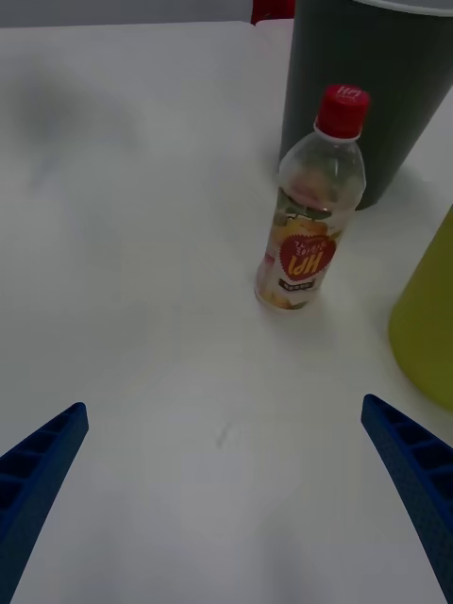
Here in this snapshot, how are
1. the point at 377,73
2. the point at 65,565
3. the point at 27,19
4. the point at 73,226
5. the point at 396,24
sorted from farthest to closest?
the point at 27,19 → the point at 73,226 → the point at 377,73 → the point at 396,24 → the point at 65,565

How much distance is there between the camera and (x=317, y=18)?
0.34 meters

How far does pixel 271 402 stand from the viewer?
1.082ft

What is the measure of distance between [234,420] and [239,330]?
9.1 cm

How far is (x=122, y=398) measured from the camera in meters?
0.31

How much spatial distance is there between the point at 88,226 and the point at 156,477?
28.5cm

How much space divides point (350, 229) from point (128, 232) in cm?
27.7

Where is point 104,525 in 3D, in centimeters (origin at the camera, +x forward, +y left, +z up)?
(25.7, 8.3, -15.5)

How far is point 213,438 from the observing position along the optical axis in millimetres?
304

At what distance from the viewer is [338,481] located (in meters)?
0.30

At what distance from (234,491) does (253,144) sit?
1.591 feet

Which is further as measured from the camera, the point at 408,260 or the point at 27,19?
the point at 27,19

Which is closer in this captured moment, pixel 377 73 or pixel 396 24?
pixel 396 24

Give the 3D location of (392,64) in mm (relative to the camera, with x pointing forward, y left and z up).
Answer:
(334, -155, 219)

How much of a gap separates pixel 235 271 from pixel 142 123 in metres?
0.33

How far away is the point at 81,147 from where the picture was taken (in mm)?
518

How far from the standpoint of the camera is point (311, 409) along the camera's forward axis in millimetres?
331

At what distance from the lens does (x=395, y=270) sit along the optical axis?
44.0cm

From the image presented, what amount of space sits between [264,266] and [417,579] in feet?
0.89

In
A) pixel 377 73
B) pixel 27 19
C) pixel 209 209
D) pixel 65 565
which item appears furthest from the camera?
pixel 27 19

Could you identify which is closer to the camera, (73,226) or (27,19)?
(73,226)

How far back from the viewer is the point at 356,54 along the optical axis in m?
0.34

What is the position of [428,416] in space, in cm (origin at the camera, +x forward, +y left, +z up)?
(33.5, -18.8, -10.2)
